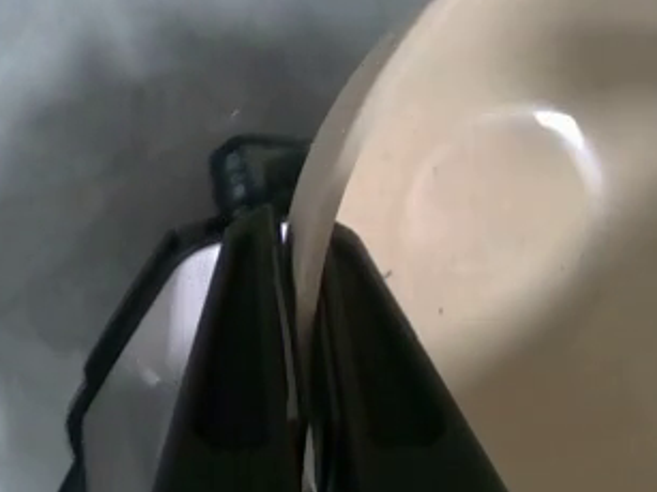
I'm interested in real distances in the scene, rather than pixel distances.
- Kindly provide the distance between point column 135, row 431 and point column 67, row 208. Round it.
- Around 10 in.
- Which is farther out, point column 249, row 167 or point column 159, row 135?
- Looks like point column 159, row 135.
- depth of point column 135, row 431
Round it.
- Approximately 18 in.
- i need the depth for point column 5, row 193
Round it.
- Point column 5, row 193 sits about 24 in away.
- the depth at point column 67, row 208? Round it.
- Approximately 24 in.
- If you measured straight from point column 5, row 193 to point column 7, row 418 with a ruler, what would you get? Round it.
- It's about 10 in.
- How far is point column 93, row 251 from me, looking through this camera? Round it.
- About 25 in from the camera.
